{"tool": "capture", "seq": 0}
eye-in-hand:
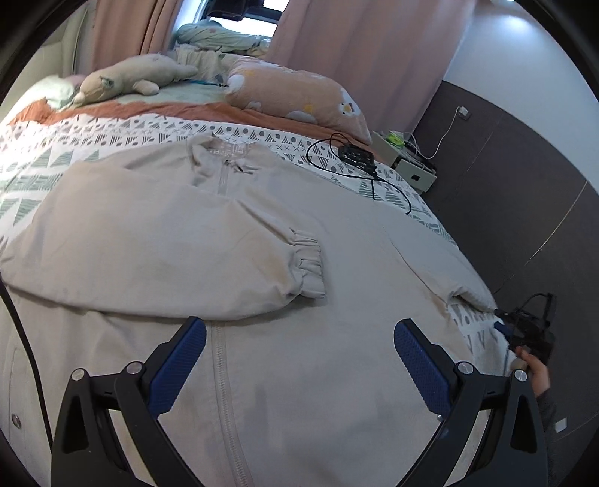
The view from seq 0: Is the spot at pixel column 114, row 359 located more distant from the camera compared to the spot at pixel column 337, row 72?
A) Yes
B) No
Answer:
B
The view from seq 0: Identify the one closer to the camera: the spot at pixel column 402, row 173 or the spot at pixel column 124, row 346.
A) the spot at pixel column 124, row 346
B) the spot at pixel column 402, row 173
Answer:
A
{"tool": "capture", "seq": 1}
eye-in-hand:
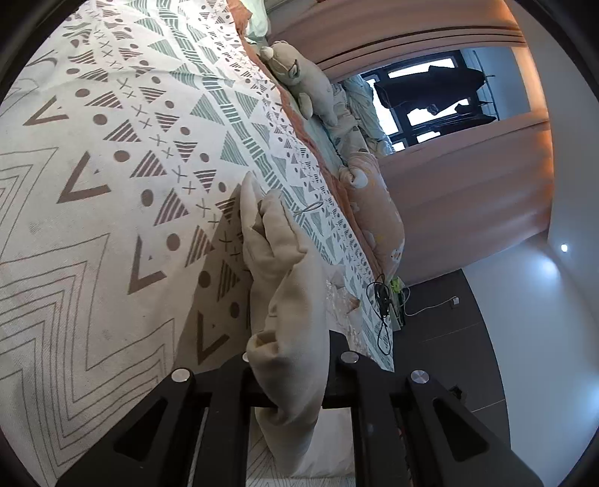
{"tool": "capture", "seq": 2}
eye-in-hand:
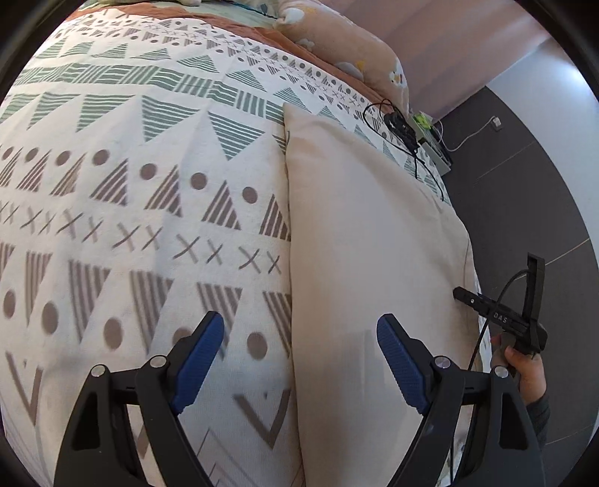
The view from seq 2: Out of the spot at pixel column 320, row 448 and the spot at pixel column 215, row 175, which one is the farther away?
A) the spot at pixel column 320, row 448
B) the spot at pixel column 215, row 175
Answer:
B
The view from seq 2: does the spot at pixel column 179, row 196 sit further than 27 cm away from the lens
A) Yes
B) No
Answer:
B
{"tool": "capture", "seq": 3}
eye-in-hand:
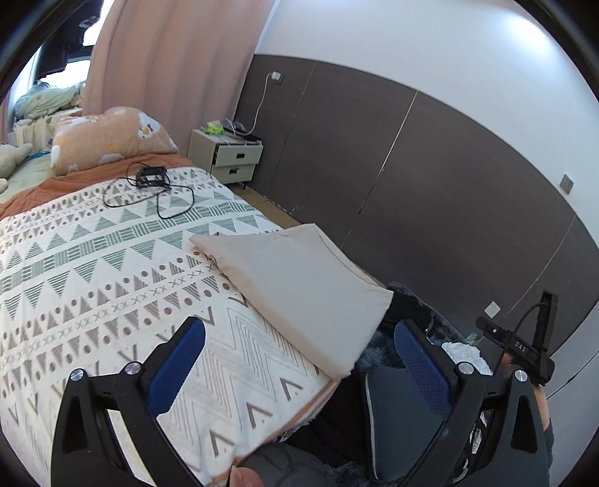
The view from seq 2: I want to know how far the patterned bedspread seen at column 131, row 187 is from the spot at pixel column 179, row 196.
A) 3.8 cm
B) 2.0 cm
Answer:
A
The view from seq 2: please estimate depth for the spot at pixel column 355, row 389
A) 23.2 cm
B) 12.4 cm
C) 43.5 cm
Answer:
B
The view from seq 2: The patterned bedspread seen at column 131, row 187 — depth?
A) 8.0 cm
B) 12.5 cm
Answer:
B
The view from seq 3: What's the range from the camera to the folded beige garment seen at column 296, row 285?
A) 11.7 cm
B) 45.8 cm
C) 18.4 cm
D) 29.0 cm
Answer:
B
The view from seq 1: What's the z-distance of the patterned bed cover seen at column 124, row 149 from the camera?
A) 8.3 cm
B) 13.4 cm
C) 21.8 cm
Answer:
B
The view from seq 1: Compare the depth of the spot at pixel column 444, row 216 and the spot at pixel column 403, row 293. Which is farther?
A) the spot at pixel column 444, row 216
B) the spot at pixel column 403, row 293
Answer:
B
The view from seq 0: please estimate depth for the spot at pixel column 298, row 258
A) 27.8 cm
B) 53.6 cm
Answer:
A
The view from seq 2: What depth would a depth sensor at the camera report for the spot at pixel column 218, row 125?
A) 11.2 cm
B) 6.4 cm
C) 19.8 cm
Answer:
C
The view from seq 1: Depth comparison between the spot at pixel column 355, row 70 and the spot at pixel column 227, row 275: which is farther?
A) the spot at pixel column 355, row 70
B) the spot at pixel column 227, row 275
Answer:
A
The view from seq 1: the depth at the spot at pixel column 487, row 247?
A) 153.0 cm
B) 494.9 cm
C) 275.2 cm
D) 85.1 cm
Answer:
A
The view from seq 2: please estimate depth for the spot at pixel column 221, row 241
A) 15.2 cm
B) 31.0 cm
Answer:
A
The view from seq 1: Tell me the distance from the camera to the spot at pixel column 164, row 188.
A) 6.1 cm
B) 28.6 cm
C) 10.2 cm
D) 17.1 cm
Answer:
D
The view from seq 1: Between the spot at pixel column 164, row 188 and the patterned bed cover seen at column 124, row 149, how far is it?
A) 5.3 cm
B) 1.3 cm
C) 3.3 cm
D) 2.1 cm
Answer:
A
